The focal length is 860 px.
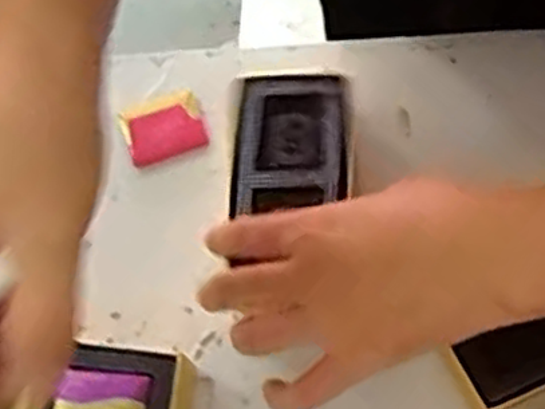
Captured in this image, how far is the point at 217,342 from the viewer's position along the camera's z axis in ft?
1.37

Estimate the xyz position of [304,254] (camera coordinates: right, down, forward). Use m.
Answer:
(0.014, 0.020, 0.342)

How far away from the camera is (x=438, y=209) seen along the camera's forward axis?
0.32 metres

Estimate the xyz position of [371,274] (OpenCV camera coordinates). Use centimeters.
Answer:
(3.9, 2.7, 32.3)

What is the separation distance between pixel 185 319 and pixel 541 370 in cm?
17.0

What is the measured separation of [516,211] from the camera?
306 mm

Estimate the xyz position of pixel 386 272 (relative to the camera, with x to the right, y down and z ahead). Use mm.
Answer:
(44, 26, 321)

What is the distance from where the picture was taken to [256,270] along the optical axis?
356mm

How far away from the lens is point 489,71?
46.0cm

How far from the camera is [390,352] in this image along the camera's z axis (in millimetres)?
323

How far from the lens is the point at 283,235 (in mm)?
351

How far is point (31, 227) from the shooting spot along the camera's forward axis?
255 mm

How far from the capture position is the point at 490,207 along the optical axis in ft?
1.03

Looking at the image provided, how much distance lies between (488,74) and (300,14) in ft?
1.55
